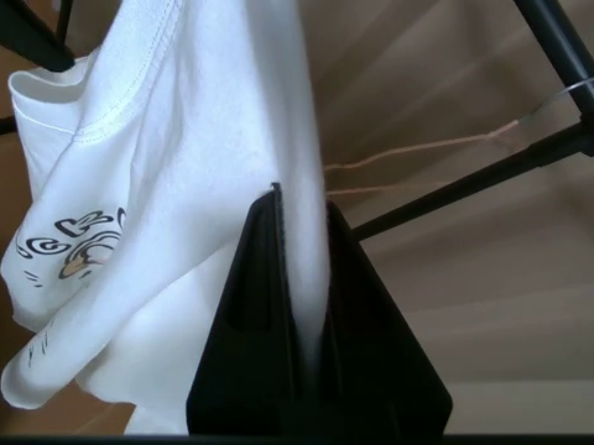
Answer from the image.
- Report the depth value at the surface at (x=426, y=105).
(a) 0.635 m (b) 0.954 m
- (a)
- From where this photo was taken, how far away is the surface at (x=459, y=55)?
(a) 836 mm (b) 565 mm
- (b)
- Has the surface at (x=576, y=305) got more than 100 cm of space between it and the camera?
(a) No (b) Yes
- (a)
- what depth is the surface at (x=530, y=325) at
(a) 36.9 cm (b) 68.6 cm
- (b)
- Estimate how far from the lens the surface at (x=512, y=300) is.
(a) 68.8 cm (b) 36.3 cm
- (a)
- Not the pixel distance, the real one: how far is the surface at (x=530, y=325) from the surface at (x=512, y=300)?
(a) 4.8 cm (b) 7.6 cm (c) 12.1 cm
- (a)
